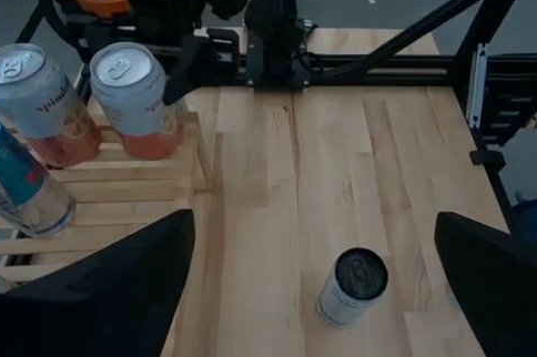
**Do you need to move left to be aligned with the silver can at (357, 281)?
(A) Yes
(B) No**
B

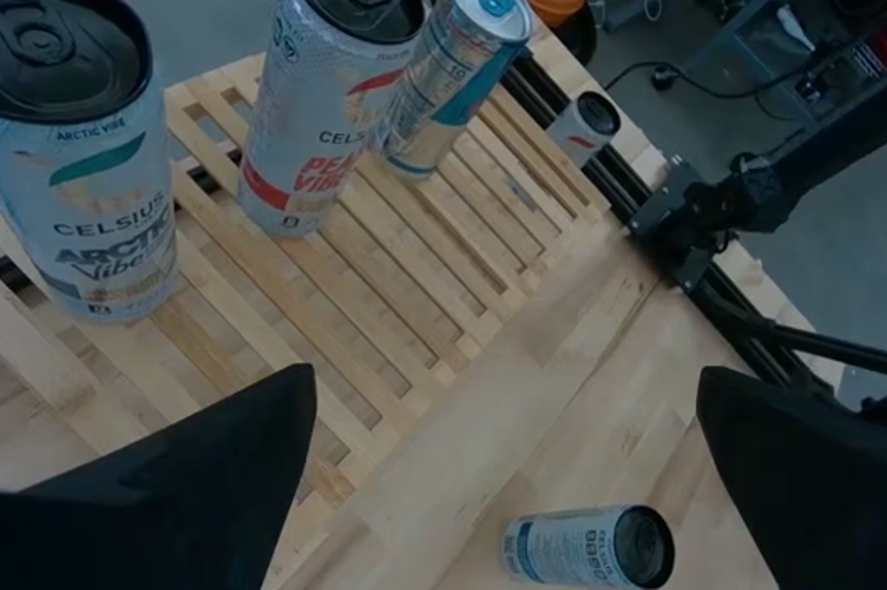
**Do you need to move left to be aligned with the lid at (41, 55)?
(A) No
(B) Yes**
B

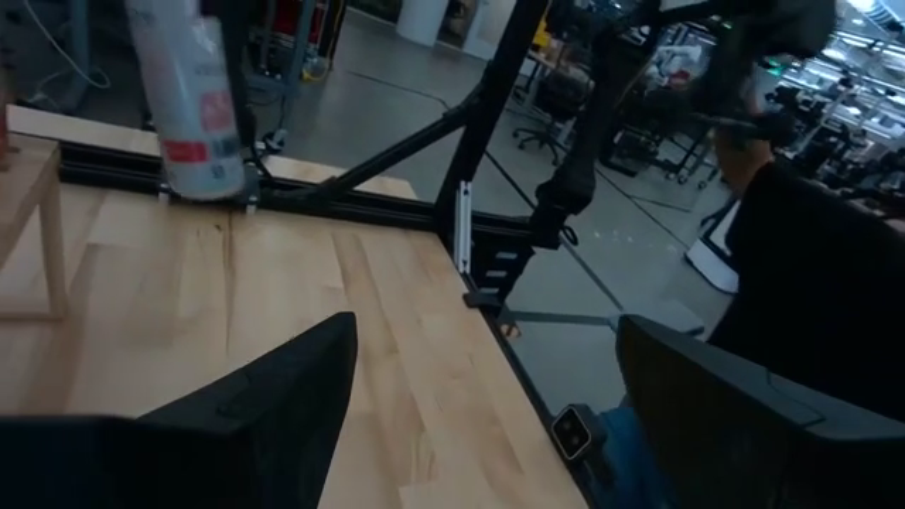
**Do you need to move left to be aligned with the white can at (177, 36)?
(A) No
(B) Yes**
B

